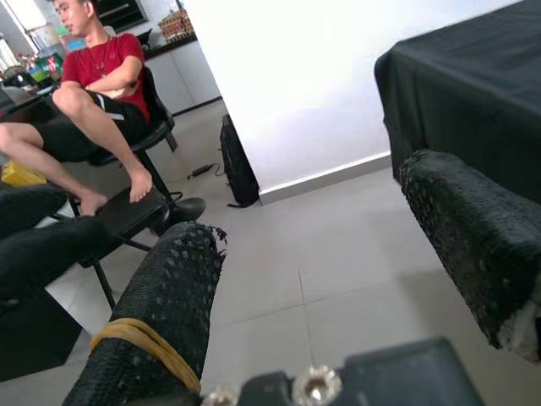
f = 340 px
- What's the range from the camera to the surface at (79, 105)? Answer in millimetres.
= 1233
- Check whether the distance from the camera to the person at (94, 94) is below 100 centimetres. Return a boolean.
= False
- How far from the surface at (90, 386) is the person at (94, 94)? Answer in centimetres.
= 143.5
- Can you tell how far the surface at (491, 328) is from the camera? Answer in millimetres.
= 69
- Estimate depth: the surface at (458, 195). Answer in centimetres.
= 7.5
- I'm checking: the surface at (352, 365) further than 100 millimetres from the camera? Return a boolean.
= False
